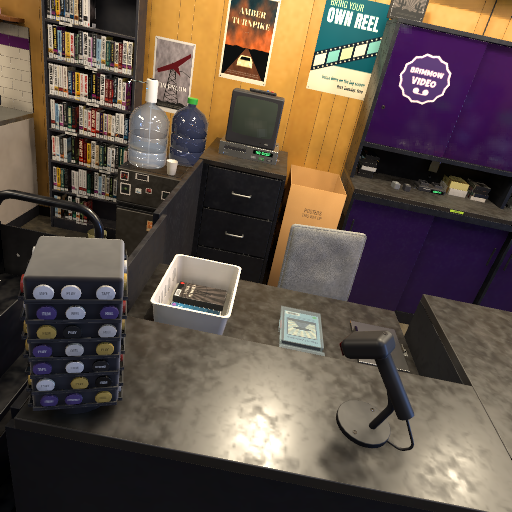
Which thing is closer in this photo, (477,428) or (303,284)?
(477,428)

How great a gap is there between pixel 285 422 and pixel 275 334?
1.945ft

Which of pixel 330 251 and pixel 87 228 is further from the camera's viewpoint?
pixel 87 228

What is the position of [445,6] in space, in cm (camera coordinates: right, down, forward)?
(125.7, -165.5, 272.0)

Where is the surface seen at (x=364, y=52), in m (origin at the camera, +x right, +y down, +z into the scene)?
(0.761, -1.427, 2.875)

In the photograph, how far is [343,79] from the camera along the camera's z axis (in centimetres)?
296.3

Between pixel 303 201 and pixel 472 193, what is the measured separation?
131.1 centimetres

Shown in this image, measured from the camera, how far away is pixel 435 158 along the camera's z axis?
111.61 inches

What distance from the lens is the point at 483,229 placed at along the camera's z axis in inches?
110.49

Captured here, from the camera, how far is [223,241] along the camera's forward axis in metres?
2.860

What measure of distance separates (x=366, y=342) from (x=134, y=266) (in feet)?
2.793

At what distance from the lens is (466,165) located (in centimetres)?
284.0

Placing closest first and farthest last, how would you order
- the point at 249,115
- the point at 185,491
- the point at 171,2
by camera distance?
the point at 185,491
the point at 249,115
the point at 171,2

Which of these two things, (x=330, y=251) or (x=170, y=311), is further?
(x=330, y=251)

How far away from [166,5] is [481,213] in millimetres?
2582

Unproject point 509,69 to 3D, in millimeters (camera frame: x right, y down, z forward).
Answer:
(1596, -1174, 2581)

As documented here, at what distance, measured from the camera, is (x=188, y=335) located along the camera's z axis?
106.6 centimetres

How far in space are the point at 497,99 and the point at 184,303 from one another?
2470 mm

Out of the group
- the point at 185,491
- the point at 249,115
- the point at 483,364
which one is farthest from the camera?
the point at 249,115

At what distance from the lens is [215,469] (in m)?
0.789

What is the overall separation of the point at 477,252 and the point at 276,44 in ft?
6.694

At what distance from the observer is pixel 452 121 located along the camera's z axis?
272.7cm

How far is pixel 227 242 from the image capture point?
9.386 feet
